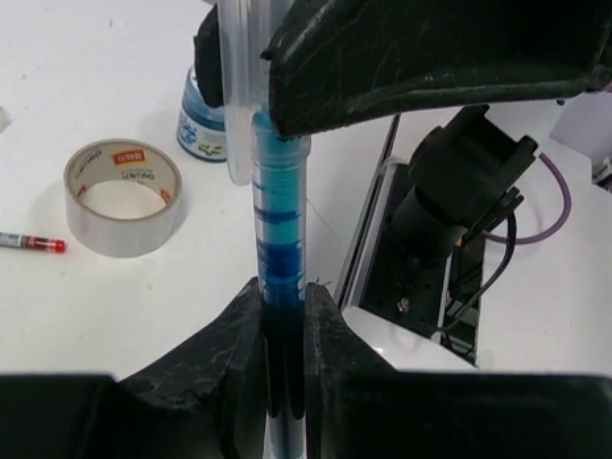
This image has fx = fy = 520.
Is pixel [314, 230] at less than 10 in from the camera? (Y/N) -> N.
How much distance separates the camera from pixel [549, 218]? Report lengths in inches. -> 23.7 in.
Could you work out the distance between pixel [395, 418] and pixel [37, 96]? Report lengths in inches. -> 20.6 in.
Give me the direct distance from pixel [207, 393] to pixel [373, 323]. Report lengths in inches. -> 14.5 in.
